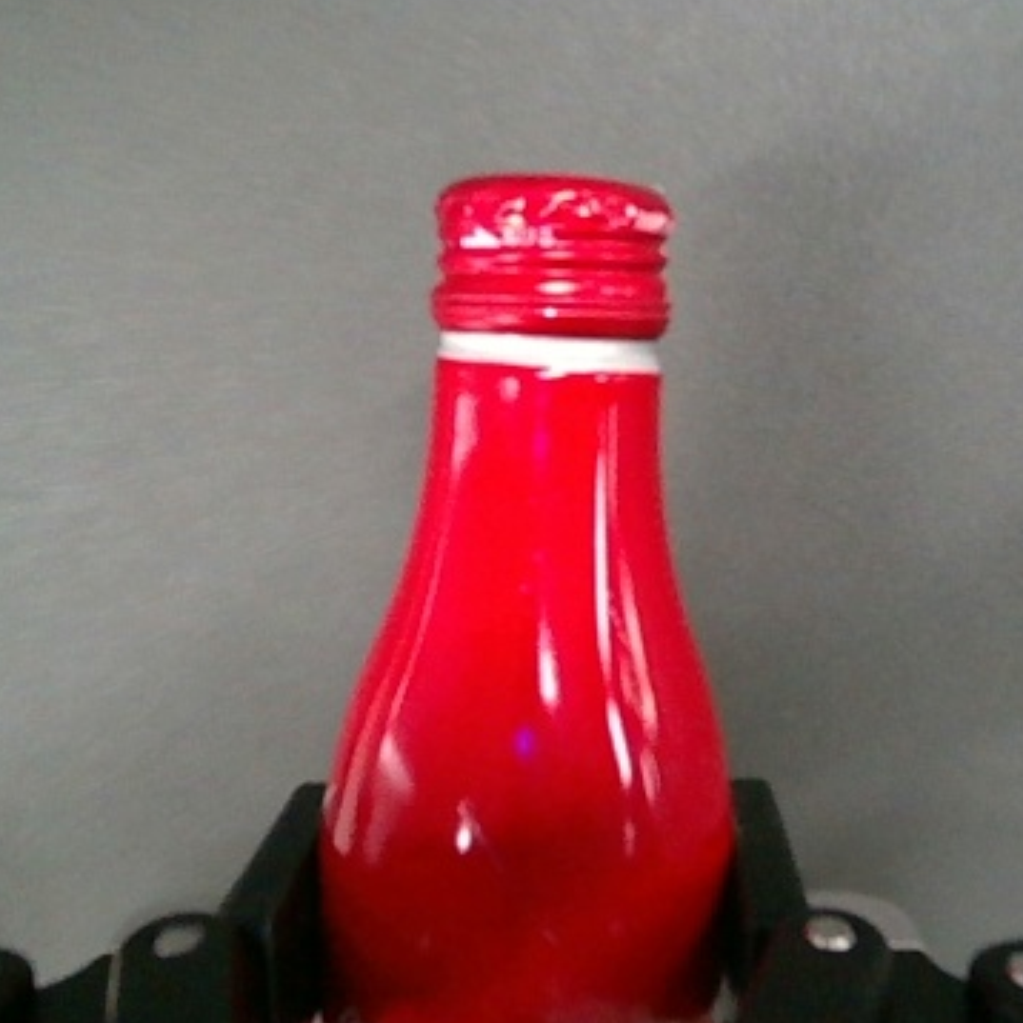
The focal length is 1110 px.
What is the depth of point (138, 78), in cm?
18.8
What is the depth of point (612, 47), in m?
0.18
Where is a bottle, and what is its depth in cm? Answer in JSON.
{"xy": [527, 830], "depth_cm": 11.6}
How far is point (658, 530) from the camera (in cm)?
12.7
